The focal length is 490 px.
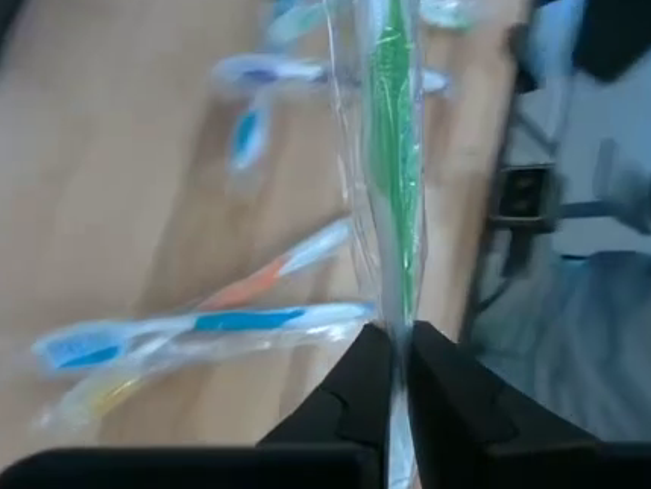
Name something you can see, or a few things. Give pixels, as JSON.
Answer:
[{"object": "wrapped green toothbrush", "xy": [395, 146]}]

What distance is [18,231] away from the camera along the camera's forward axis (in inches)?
7.68

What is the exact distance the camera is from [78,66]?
208 millimetres

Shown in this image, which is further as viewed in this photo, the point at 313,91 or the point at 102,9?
the point at 313,91

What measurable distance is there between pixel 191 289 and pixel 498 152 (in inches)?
10.77

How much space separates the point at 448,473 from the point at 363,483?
0.041m

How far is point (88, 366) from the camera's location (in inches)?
7.37

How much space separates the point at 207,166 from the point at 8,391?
12.4cm

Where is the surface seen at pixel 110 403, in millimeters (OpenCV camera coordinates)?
(-92, 68, 215)

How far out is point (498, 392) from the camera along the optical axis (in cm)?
7.0

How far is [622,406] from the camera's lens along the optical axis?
0.661 metres

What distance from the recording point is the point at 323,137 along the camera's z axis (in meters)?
0.285

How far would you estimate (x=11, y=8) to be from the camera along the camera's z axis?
0.601 ft

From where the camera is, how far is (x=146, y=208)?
22.4 centimetres

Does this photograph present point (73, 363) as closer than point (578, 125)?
Yes

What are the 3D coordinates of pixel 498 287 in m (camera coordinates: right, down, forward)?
(0.137, 0.034, 0.381)

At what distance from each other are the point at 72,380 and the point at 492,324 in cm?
29.9

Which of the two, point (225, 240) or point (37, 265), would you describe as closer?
point (37, 265)
